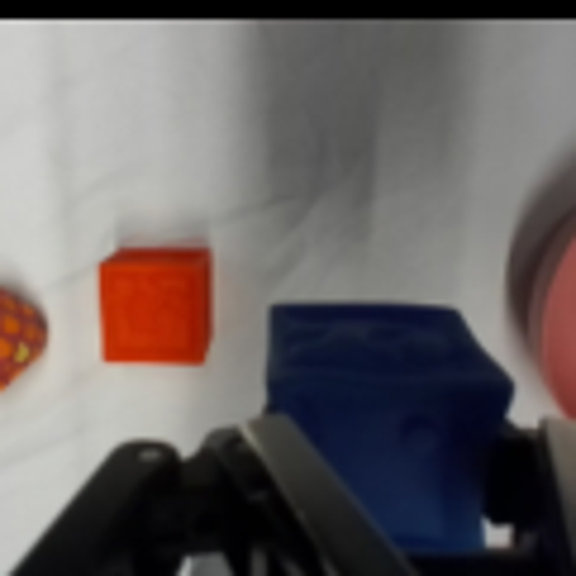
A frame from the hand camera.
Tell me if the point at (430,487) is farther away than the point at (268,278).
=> no
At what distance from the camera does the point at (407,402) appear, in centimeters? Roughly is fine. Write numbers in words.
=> twelve centimetres
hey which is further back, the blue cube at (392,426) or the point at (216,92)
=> the point at (216,92)
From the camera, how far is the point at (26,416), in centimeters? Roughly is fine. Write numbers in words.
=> thirty-seven centimetres
